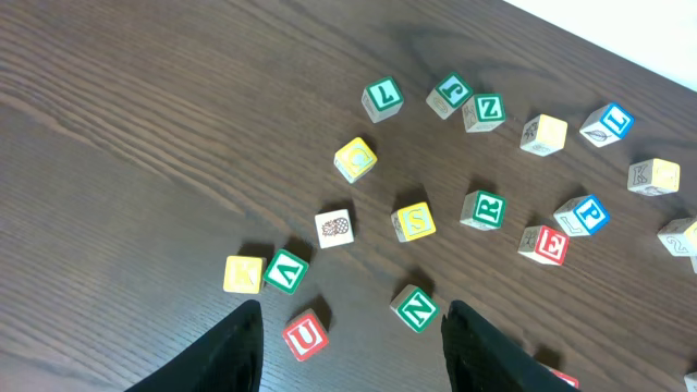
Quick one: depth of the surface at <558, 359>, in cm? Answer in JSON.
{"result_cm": 34.9}
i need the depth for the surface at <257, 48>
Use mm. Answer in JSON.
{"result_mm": 374}
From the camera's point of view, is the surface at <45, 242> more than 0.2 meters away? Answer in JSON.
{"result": true}
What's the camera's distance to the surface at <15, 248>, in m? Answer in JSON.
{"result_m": 0.318}
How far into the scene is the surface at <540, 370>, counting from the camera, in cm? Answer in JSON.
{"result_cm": 6.0}
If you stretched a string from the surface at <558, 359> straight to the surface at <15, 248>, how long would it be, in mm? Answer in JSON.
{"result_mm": 525}
